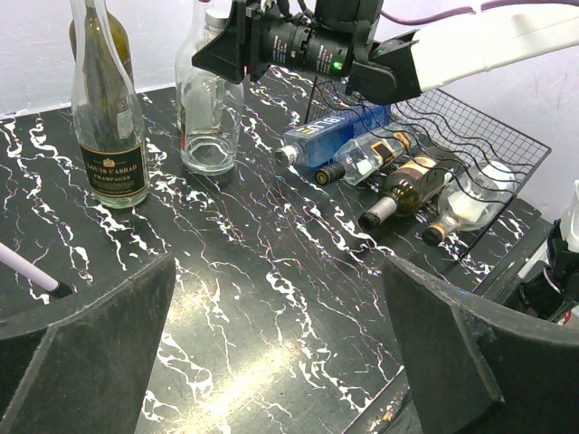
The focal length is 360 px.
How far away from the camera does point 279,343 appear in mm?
428

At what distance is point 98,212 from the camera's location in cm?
50.7

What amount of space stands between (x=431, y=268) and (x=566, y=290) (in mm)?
174

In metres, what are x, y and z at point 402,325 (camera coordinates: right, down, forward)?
(0.043, 0.038, 0.127)

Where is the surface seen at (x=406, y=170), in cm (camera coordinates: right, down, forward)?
(20.5, -8.2, 58.6)

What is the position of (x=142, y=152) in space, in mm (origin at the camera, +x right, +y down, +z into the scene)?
(-190, -91, 477)

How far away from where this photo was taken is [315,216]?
587 mm

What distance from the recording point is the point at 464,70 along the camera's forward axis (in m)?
0.366

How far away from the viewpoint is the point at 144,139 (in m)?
0.473

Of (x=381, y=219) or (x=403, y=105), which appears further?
(x=403, y=105)

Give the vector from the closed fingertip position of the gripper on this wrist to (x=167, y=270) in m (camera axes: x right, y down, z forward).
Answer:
(-0.044, 0.002, -0.009)

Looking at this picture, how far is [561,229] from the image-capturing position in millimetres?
477

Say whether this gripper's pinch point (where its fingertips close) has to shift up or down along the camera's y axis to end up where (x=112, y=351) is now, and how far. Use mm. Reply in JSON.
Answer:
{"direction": "down", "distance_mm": 17}

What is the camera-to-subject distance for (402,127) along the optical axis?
70.7 cm

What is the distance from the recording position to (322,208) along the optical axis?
603 millimetres

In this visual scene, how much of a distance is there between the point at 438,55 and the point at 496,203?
0.325 meters

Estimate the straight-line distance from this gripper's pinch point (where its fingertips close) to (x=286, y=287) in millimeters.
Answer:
343

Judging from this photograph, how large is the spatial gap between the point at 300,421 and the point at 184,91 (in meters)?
0.451

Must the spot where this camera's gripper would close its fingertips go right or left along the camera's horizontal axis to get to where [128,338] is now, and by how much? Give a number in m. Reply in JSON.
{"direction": "left", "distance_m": 0.044}

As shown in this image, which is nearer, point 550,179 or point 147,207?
point 147,207

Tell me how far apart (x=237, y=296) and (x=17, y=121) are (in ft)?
1.653

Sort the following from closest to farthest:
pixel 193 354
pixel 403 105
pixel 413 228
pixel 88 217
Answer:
1. pixel 193 354
2. pixel 88 217
3. pixel 413 228
4. pixel 403 105

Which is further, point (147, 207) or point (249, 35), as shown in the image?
point (147, 207)

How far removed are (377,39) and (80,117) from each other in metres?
0.744

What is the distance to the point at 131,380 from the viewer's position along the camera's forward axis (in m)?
0.107

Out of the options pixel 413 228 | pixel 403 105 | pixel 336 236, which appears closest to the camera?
pixel 336 236

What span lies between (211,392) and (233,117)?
1.252 feet
